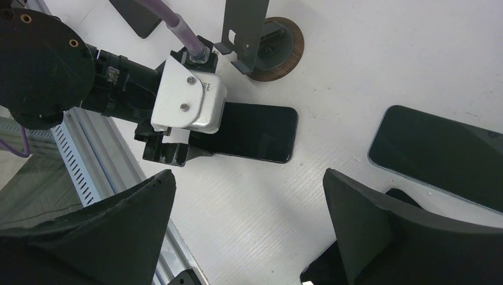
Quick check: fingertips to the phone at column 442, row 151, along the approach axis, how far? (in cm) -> Something like 7 cm.
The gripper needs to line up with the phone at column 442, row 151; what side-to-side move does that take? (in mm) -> Around 191 mm right.
